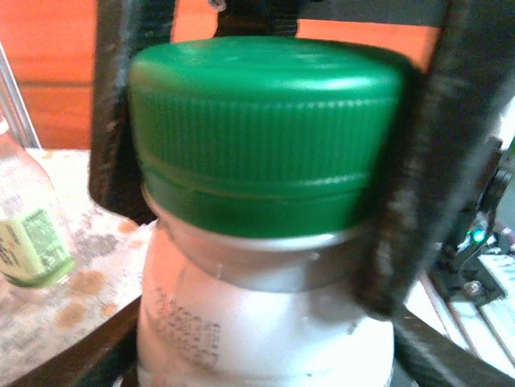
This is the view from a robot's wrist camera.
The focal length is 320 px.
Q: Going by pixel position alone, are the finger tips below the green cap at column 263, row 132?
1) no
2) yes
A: 2
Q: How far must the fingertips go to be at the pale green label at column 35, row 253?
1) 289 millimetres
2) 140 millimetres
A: 1
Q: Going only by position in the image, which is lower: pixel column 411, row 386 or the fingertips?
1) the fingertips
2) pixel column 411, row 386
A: 2
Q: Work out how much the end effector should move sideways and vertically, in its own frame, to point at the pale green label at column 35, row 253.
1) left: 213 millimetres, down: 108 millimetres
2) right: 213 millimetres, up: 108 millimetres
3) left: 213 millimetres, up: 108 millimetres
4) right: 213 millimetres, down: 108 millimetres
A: 1
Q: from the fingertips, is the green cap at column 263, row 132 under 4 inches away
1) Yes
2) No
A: 1
